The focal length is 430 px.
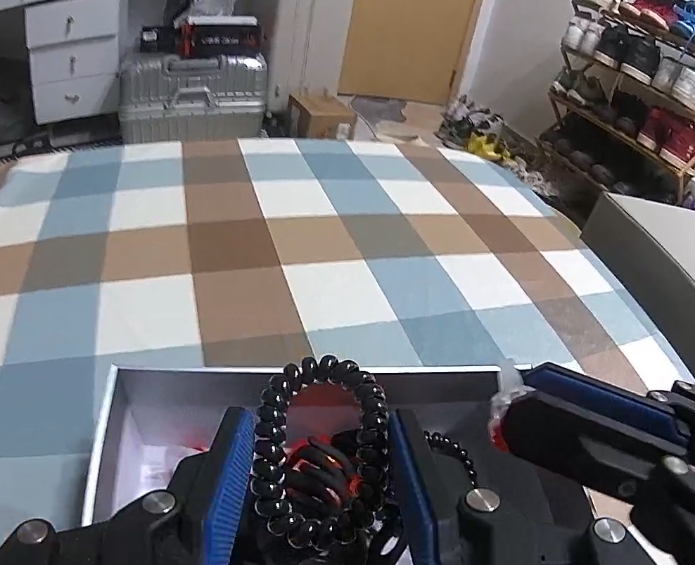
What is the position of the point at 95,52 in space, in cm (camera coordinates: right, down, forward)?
(-84.6, -81.7, 115.6)

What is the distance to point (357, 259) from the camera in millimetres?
328

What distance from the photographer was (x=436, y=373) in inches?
6.89

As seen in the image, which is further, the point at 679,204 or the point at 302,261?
the point at 679,204

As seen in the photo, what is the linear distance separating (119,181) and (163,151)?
0.074m

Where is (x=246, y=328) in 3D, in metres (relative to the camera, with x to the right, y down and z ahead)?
(-0.061, 0.027, 0.255)

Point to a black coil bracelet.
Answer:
(313, 453)

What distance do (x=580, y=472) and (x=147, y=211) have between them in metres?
0.345

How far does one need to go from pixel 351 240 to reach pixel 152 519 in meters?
0.293

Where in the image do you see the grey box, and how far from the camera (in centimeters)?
[102, 453], 11.9 centimeters

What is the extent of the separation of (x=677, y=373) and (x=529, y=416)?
33.1cm

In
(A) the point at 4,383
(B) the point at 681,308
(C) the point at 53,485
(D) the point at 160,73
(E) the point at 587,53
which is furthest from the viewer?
(E) the point at 587,53

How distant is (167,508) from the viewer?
0.070 meters

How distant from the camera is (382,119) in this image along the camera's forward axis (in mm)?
1919

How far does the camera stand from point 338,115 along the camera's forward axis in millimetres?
1367

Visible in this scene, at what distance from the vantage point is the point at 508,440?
0.105 m

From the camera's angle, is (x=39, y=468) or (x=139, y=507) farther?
(x=39, y=468)

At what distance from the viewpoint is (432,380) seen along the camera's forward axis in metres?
0.178

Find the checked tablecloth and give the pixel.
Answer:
(250, 256)

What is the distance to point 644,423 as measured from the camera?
104mm
